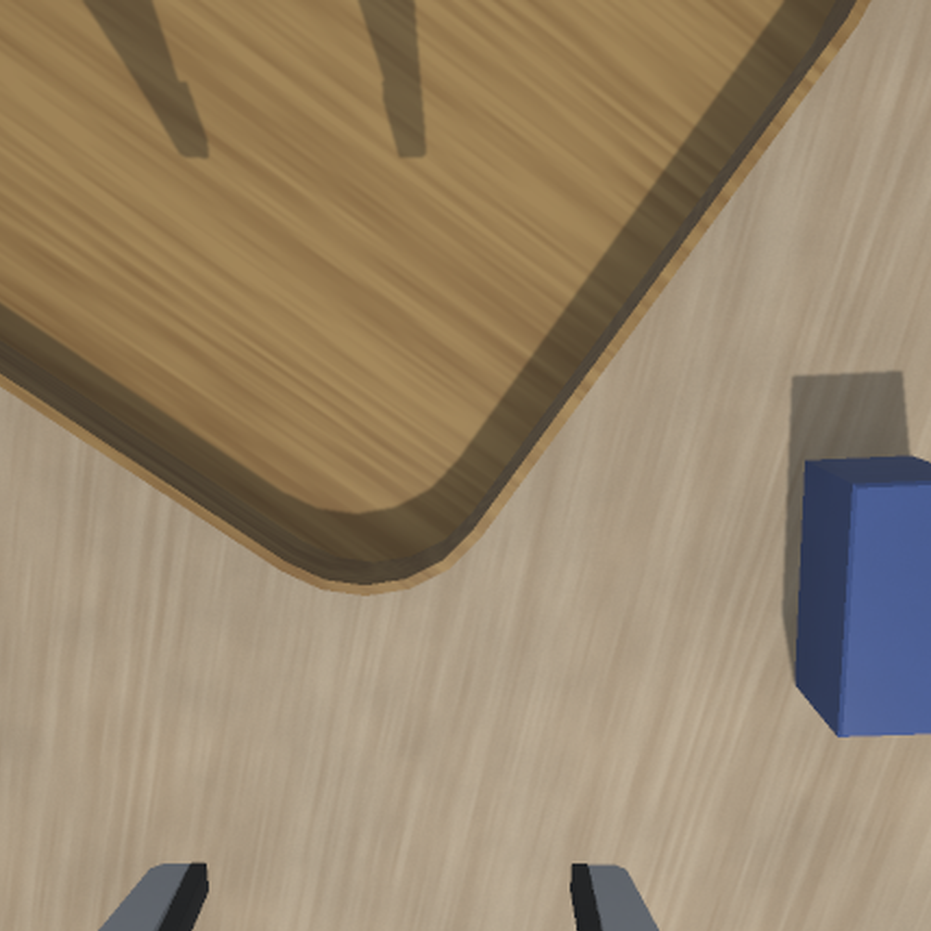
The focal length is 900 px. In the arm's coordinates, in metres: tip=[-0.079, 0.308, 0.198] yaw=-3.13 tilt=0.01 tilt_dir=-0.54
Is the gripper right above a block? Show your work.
Block: pixel (882, 592)
Going straight down, the gripper lands at: (434, 572)
Gap right in the image: about 0.114 m
Gap up in the image: about -0.001 m
Image right, in the arm's axes = (cos(yaw), sin(yaw)) = (cos(-3.13), sin(-3.13)) = (-1.000, -0.012)
Image up, in the arm's axes = (-sin(yaw), cos(yaw)) = (0.012, -1.000)
Move = gap right * image right + gap up * image up = 0.114 * (-1.000, -0.012) + (-0.001) * (0.012, -1.000) = (-0.114, 0.000) m
New position = tip + move = (-0.079, 0.308) + (-0.114, 0.000) = (-0.193, 0.308) m
Distance to move = sqrt((-0.114)^2 + 0.000^2) = 0.114 m
Lined up (within 0.02 m)? 0.114 >= 0.02, so no
